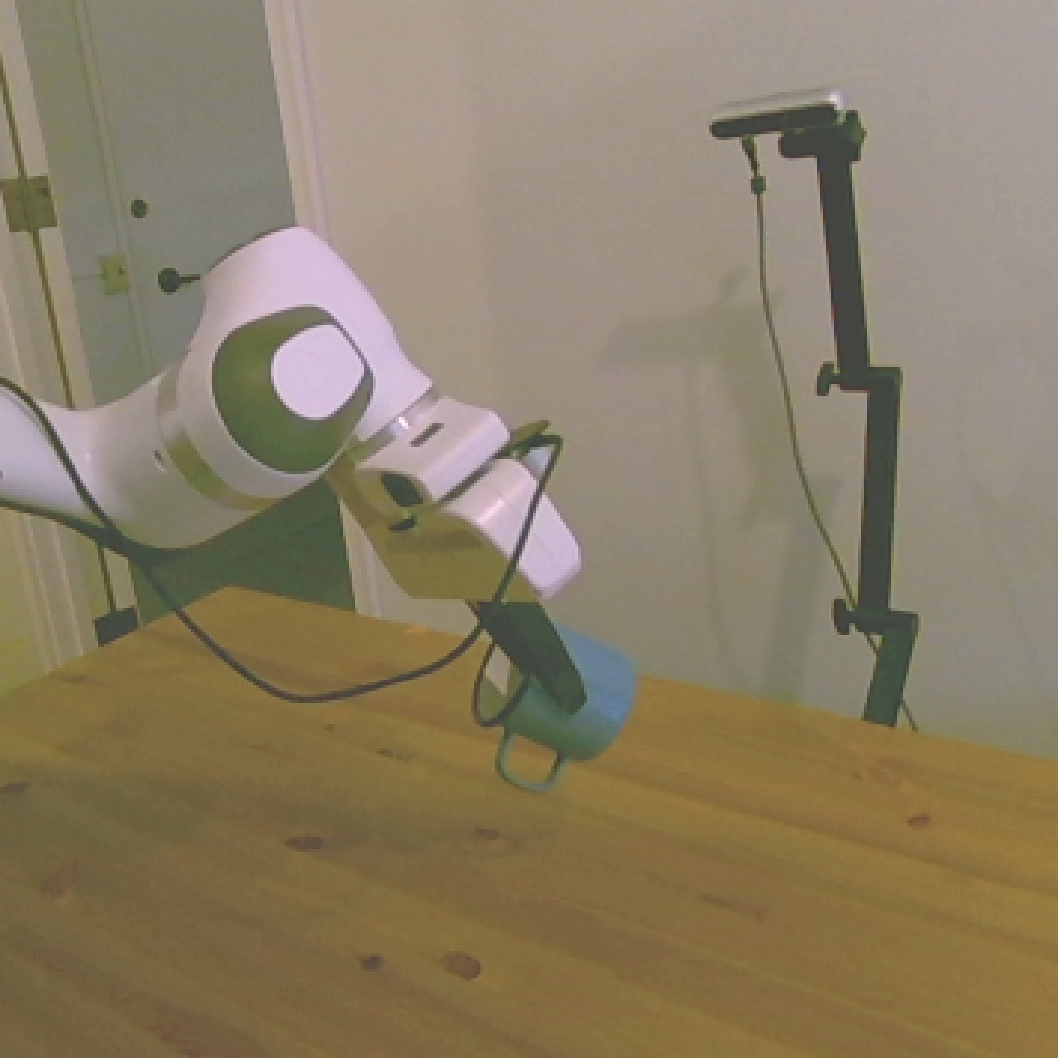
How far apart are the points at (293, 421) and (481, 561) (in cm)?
15.2
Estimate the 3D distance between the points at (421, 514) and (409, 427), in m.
0.051
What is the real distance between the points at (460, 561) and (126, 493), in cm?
20.0
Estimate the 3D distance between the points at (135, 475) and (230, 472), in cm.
6.7
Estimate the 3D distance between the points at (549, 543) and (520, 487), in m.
0.035
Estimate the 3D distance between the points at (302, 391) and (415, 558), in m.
0.191
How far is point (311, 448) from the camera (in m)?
0.605
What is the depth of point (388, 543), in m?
0.788
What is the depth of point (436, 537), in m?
0.716
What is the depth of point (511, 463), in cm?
65.5
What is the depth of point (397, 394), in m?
0.682
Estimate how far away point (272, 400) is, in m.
0.593
